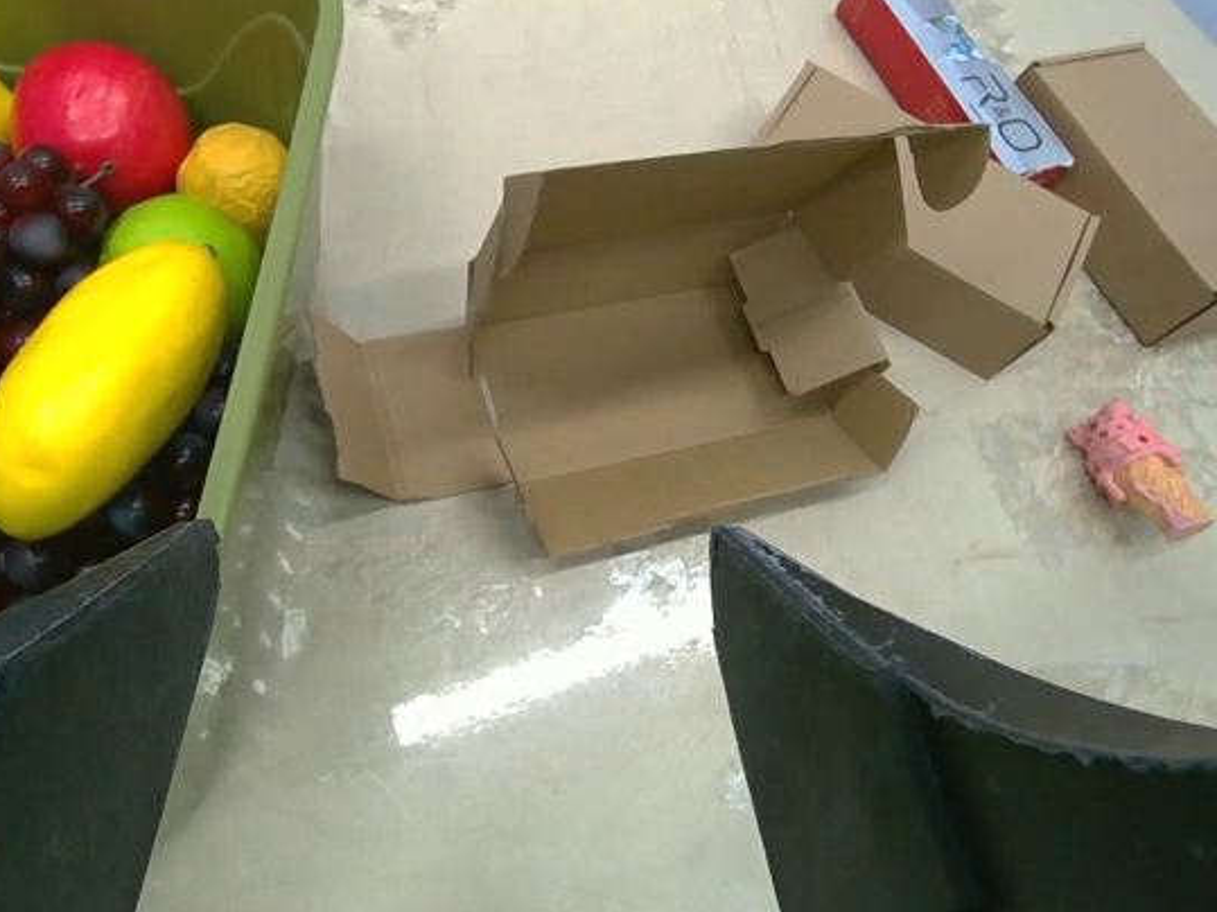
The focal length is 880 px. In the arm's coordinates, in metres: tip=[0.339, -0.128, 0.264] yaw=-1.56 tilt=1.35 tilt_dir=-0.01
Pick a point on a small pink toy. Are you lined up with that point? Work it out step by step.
Small pink toy: at (1134, 463)
Spot straight below the gripper: (429, 748)
Error right in the image ≈ 0.344 m
Error up in the image ≈ 0.131 m
Image right, in the arm's axes = (cos(yaw), sin(yaw)) = (cos(-1.56), sin(-1.56)) = (0.011, -1.000)
Image up, in the arm's axes = (-sin(yaw), cos(yaw)) = (1.000, 0.011)
Move = error right × image right + error up × image up = 0.344 × (0.011, -1.000) + 0.131 × (1.000, 0.011) = (0.135, -0.343) m
Target = tip + move = (0.339, -0.128) + (0.135, -0.343) = (0.474, -0.471) m
Distance to move = √(0.135² + (-0.343)²) = 0.369 m
Lined up (within 0.02 m)? 0.369 ≥ 0.02, so no
